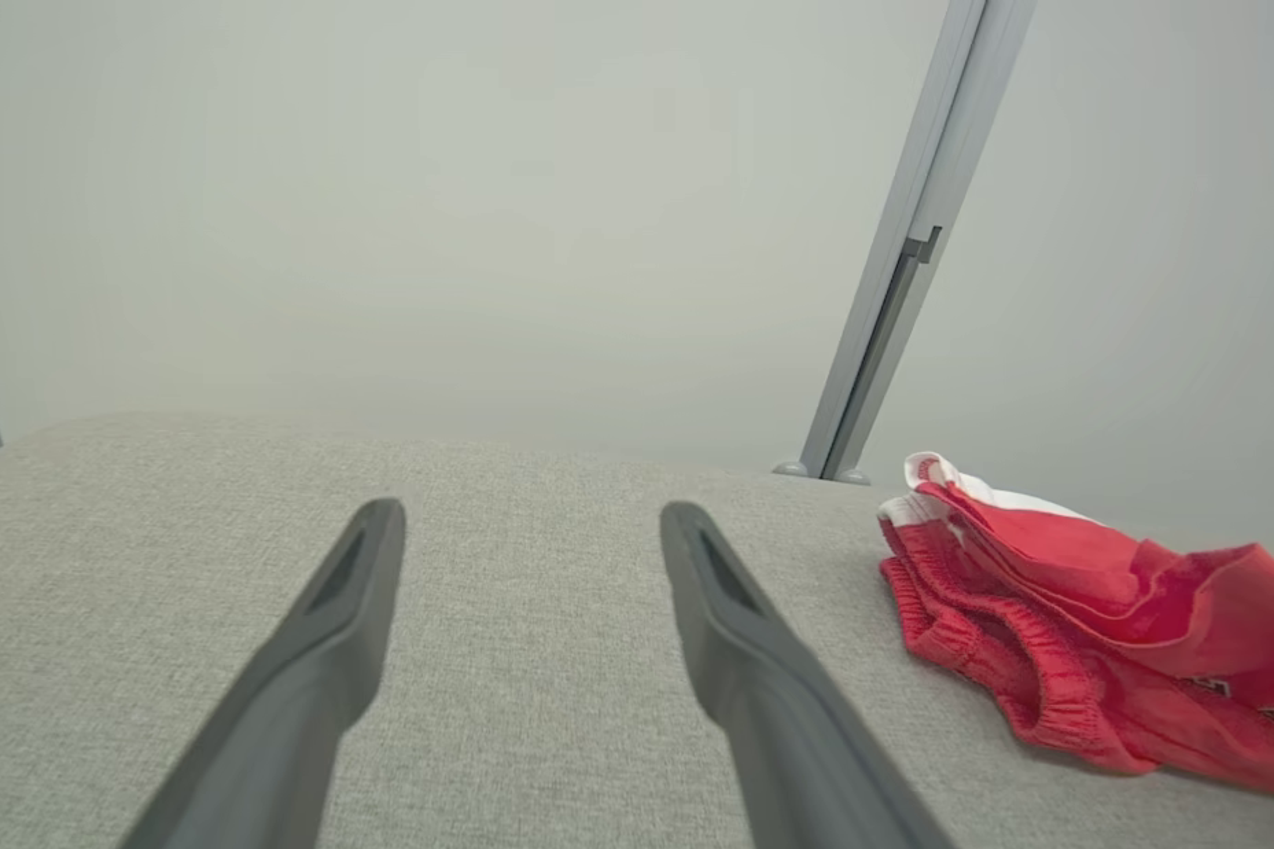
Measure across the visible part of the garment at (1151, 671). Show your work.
Actual size ≈ 8.2 cm
Edge pixels: (1123, 774), (1185, 553)
Size in pixels = √((1185 - 1123)² + (774 - 553)²) = 230 px
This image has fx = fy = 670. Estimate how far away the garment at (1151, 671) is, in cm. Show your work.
Depth = focal length × actual size / size in pixels = 670 × 8.2 / 230 = 23.9 cm
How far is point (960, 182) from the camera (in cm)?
61.4
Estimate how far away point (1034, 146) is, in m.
0.59
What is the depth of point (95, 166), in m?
0.66
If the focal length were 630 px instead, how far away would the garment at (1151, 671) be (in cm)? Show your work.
Depth = focal length × actual size / size in pixels = 630 × 8.2 / 230 = 22.5 cm
